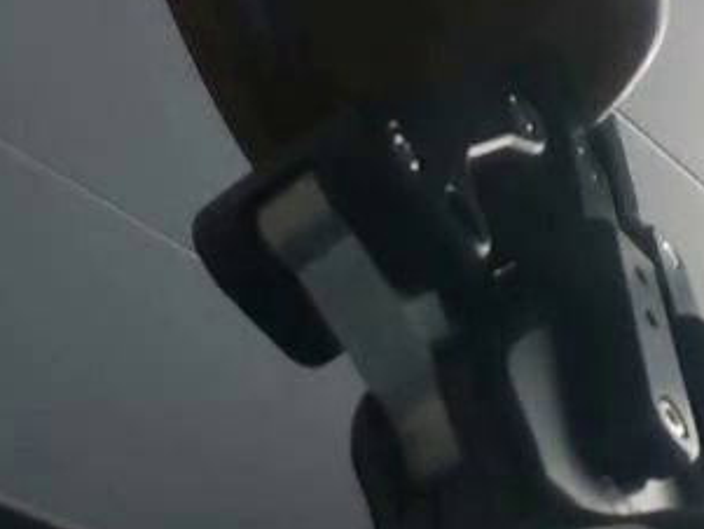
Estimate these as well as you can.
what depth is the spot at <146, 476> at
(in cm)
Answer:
178.9 cm.
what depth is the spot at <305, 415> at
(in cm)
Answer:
176.9 cm.
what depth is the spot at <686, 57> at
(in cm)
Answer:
154.6 cm.
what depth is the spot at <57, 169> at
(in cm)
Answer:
145.1 cm.
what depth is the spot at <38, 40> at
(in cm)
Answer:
135.2 cm.
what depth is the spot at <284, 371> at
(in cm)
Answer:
170.8 cm.
